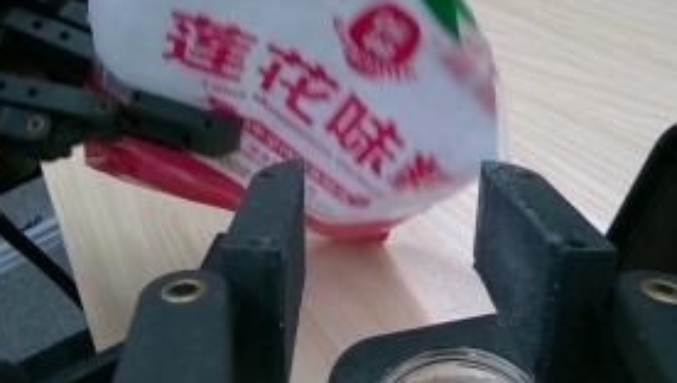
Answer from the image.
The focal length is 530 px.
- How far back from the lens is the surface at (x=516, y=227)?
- around 0.086 m
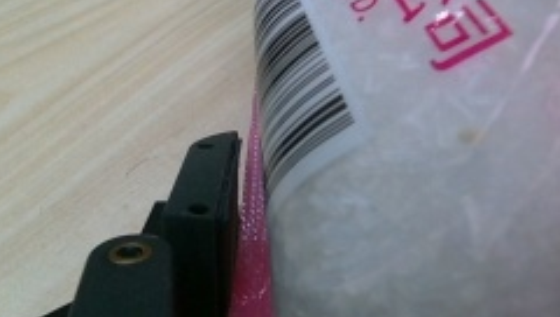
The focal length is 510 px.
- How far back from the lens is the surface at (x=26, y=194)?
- around 0.153 m
